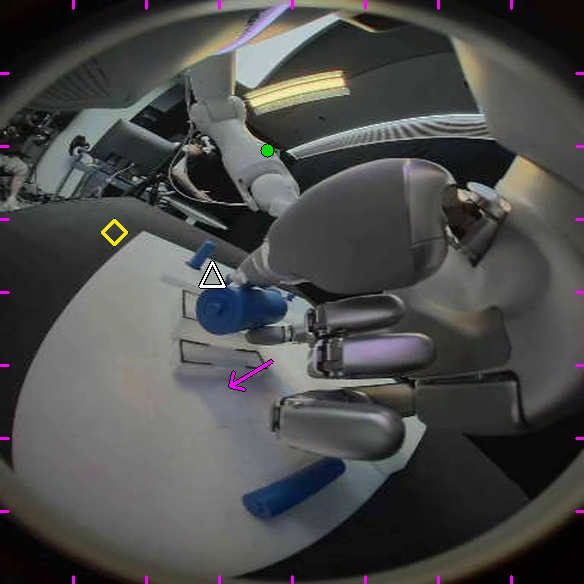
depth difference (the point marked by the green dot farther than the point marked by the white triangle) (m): 0.060
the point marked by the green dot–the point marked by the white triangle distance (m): 0.329
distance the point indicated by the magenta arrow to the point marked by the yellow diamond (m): 0.245
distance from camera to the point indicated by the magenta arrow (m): 0.097
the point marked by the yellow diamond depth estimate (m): 0.176
